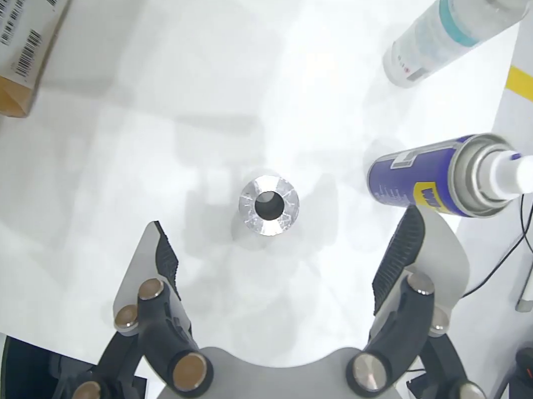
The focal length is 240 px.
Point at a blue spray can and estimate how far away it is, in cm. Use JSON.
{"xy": [470, 176], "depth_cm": 11.4}
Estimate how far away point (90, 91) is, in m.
0.178
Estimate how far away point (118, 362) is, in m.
0.071
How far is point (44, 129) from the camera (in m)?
0.176
